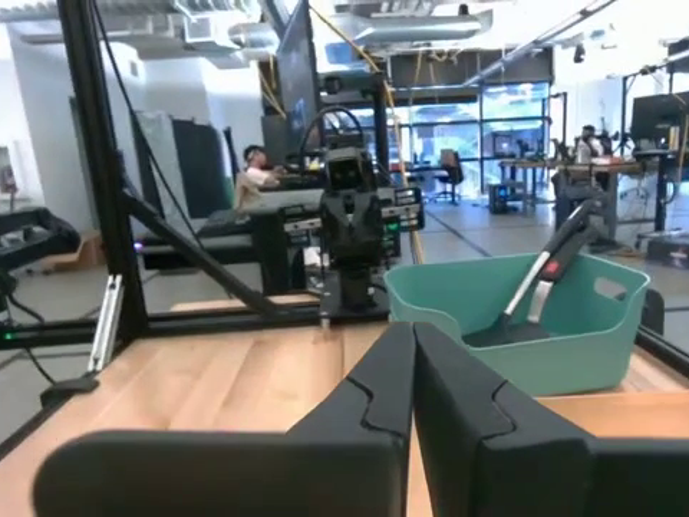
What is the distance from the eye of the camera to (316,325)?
2.534 feet

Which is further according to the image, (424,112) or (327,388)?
(424,112)

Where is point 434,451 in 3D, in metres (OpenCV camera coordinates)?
(0.016, 0.034, 0.082)

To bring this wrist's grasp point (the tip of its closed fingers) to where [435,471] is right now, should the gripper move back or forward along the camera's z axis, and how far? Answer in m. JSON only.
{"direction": "back", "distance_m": 0.028}

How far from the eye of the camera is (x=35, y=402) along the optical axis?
0.604 metres

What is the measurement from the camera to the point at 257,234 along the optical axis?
4.115ft

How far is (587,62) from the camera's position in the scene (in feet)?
17.220

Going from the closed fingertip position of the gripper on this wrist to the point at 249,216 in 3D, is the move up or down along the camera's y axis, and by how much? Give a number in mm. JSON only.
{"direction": "up", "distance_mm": 134}

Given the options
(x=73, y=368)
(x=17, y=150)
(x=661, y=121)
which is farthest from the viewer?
(x=17, y=150)

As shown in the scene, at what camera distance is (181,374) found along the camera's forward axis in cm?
63.9

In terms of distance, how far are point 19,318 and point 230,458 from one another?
1.014m

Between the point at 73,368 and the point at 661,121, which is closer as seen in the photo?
the point at 73,368

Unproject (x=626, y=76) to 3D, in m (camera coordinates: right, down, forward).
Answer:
(3.110, -2.001, 4.924)

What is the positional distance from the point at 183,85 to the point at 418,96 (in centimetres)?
270.4

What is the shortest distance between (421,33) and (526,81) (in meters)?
1.389

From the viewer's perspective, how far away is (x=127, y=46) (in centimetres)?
527.8

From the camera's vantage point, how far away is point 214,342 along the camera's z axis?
74.1cm

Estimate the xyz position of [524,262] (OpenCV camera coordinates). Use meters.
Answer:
(0.248, 0.005, 0.625)

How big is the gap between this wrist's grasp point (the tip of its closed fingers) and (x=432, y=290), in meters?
0.513

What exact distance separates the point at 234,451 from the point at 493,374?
0.175 ft

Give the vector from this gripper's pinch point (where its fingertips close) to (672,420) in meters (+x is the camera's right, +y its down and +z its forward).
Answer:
(0.294, 0.134, 0.311)

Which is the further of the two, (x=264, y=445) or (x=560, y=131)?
(x=560, y=131)

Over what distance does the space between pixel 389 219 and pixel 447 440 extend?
1.740 feet

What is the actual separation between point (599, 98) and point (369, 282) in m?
5.638

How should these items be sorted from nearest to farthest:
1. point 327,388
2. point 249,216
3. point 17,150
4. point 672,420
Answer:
point 672,420 → point 327,388 → point 249,216 → point 17,150

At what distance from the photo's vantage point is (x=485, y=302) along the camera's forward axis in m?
0.624

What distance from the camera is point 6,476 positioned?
0.451m
